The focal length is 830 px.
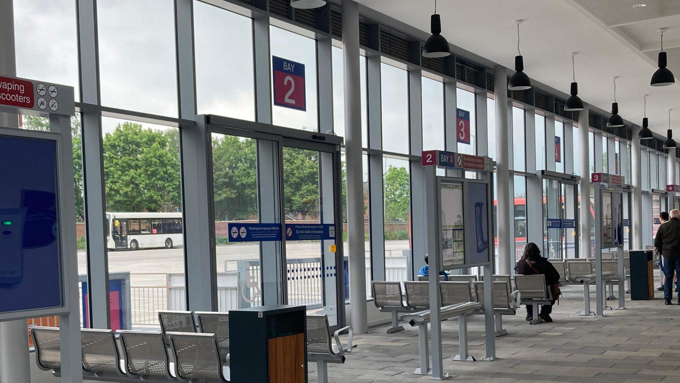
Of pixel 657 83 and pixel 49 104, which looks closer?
pixel 49 104

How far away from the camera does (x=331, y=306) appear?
11.9 m

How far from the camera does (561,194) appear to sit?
22.2m

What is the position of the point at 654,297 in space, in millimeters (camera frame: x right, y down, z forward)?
(5989, 2025, 16260)

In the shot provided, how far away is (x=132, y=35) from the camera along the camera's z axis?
8.79 m

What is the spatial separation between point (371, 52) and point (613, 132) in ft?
50.7

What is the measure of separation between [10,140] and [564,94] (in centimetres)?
1942

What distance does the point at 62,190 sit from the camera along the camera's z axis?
3.71 metres

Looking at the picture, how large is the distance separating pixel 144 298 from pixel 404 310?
3.94 meters

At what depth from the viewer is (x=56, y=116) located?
3696mm

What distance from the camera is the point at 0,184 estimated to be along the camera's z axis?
3.45 m

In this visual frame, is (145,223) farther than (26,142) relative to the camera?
Yes

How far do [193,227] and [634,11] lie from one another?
6287mm

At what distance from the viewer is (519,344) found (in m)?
10.1

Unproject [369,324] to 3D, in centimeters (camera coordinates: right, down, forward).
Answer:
(44, 199, 1254)

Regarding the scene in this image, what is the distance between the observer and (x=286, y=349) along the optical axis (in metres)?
5.71

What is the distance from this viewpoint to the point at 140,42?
8881 mm

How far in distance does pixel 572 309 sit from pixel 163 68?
8625 mm

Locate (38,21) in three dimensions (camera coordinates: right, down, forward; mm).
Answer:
(-2838, -1603, 7709)

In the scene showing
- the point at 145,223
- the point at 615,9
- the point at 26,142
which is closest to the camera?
the point at 26,142

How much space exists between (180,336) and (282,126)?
17.0 ft

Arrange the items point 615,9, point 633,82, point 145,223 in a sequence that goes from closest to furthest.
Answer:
point 145,223 → point 615,9 → point 633,82

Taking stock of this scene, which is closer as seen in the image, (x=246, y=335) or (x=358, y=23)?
(x=246, y=335)
